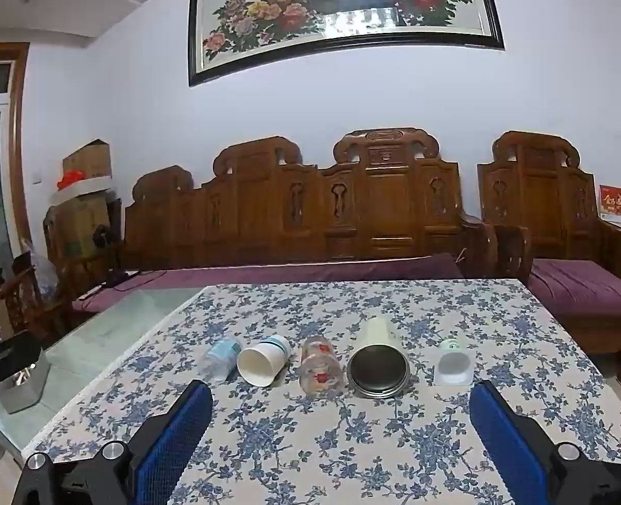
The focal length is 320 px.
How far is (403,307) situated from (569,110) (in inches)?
61.41

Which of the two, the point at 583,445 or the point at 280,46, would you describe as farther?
the point at 280,46

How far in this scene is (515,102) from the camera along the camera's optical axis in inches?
49.44

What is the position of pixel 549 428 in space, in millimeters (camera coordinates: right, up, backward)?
(314, -222, -278)

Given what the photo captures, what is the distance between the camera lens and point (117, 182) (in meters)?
2.02

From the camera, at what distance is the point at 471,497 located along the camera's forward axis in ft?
0.74

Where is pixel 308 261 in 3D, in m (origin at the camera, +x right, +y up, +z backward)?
(-0.009, -0.044, -1.613)

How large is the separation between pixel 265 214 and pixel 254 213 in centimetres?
6.6

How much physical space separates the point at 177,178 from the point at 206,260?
0.57 metres

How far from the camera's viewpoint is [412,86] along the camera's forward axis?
4.586 ft

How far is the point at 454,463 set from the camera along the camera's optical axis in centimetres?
27.7

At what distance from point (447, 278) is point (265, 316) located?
2.501 ft

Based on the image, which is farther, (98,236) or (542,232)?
(98,236)

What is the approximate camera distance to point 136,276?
5.910ft

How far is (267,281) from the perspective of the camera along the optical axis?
1360 millimetres

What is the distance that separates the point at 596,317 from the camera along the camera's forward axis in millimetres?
723

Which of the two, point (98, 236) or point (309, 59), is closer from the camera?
point (309, 59)
